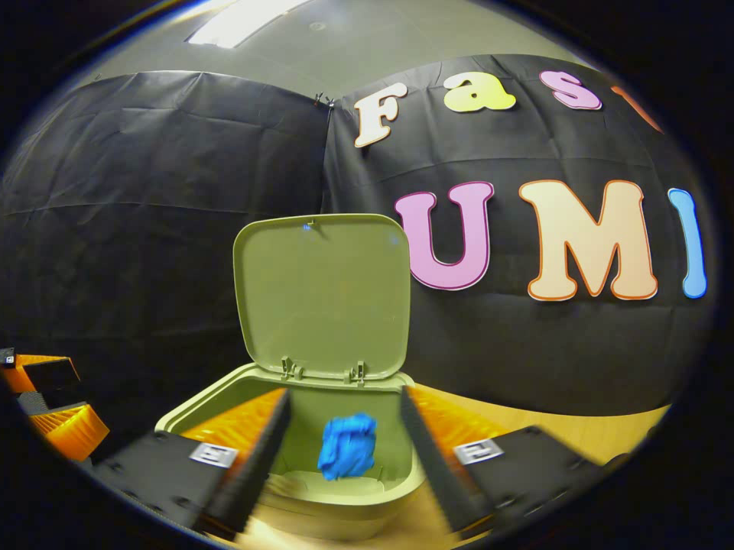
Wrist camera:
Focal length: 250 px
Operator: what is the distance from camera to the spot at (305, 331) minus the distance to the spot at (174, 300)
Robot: -46.8cm.
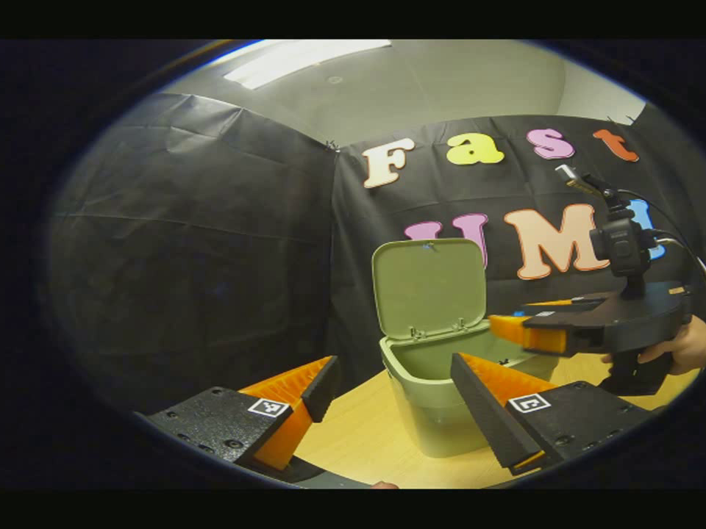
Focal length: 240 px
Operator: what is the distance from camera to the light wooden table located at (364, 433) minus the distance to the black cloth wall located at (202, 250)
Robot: -19.9cm.
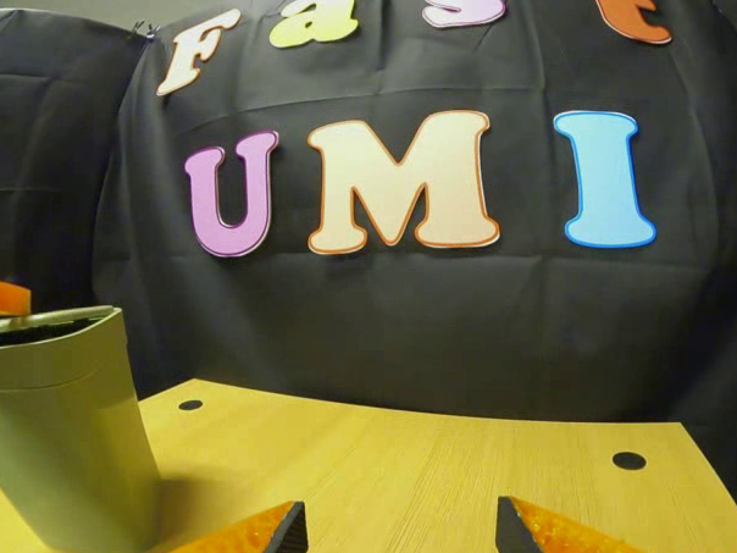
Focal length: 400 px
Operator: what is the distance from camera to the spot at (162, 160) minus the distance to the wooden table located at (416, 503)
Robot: 53.4cm.
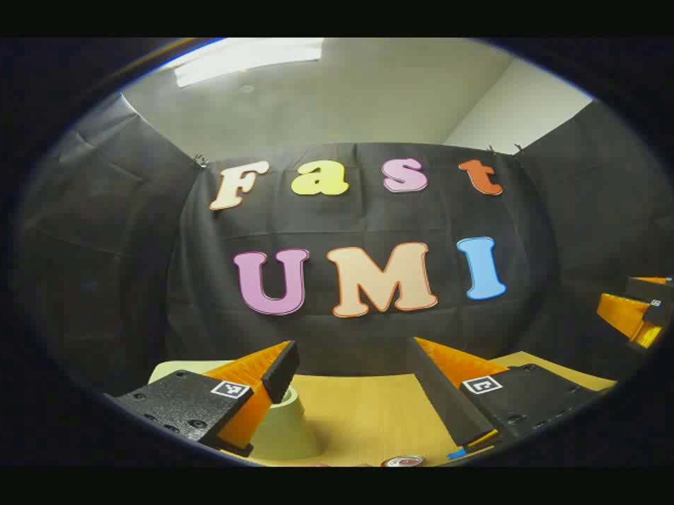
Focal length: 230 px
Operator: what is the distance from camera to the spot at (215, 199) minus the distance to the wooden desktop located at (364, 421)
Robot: 49.8cm.
